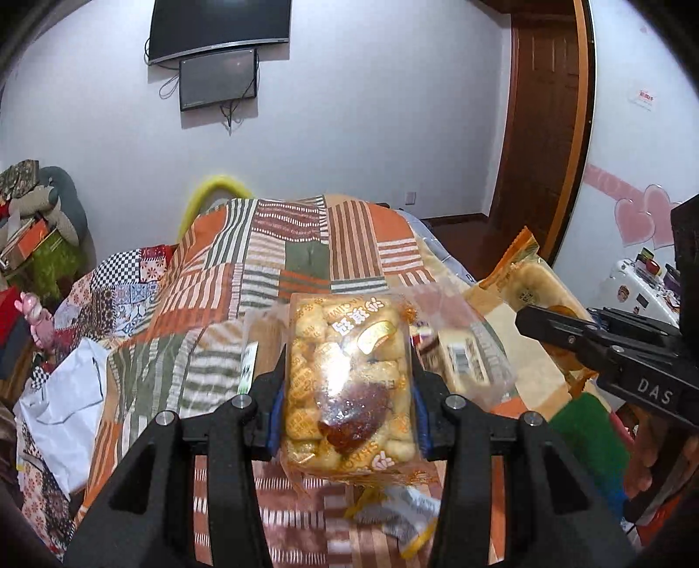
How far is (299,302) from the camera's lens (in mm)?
105

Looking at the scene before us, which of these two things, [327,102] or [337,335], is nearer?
[337,335]

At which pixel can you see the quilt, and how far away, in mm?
(280, 245), 588 mm

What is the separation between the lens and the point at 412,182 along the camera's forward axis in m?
1.747

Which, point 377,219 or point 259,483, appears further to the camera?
point 377,219

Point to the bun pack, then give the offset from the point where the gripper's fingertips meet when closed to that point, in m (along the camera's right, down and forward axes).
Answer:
(347,380), offset (-0.001, -0.002, -0.044)

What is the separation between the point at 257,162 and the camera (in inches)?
50.55

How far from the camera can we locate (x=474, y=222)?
85.53 inches

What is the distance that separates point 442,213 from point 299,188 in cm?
117.9

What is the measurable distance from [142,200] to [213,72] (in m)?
0.766

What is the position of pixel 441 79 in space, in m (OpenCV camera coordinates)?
(0.606, -1.351, 1.334)

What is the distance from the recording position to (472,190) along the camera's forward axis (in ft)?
6.550

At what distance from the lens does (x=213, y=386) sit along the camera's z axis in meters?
0.272

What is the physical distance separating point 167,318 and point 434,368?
1.503 feet

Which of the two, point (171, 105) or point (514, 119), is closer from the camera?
point (171, 105)

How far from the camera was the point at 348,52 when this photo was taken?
107.4 centimetres

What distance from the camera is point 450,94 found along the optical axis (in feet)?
4.662

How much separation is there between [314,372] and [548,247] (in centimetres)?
141.4

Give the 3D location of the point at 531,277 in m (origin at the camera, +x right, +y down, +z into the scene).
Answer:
(0.103, -0.003, 0.128)
